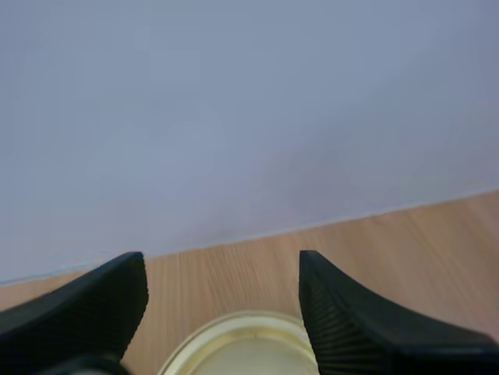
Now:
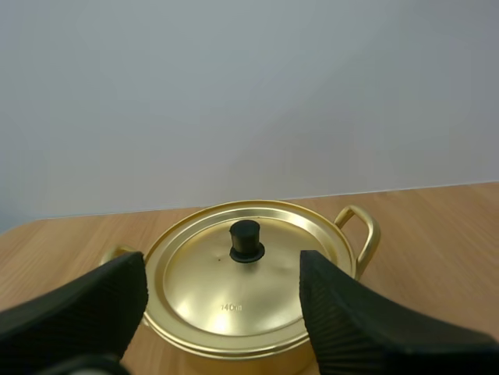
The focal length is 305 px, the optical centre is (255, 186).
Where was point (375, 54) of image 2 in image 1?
[390, 110]
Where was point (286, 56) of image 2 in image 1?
[274, 124]
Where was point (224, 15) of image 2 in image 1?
[183, 86]
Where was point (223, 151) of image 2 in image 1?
[196, 219]
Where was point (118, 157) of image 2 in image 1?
[63, 242]
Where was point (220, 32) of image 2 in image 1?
[178, 107]
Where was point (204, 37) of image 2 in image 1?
[155, 115]
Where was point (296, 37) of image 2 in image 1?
[289, 102]
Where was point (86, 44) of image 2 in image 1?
out of view
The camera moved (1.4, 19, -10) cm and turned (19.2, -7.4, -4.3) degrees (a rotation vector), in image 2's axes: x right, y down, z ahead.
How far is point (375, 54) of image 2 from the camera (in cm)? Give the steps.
In image 1: (390, 110)
Lens distortion: small
Without the rotation = (390, 110) rotated by (-19.2, 7.4, 4.3) degrees = (439, 225)
Disparity in y = 225 - 54 = 171 px
Pixels from centre = 225 - 186 = 39 px
Depth = (focal length · move down - pixels from centre · move ahead) / disparity = (305 · 19 - 39 · (-10)) / 171 = (5795 - (-390)) / 171 = 6185 / 171 = 36.2 cm
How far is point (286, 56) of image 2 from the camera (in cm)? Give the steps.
In image 1: (274, 124)
Lens distortion: small
Without the rotation = (274, 124) rotated by (-19.2, 7.4, 4.3) degrees = (315, 230)
Disparity in y = 230 - 56 = 174 px
Pixels from centre = 230 - 186 = 44 px
Depth = (focal length · move down - pixels from centre · move ahead) / disparity = (305 · 19 - 44 · (-10)) / 174 = (5795 - (-440)) / 174 = 6235 / 174 = 35.8 cm
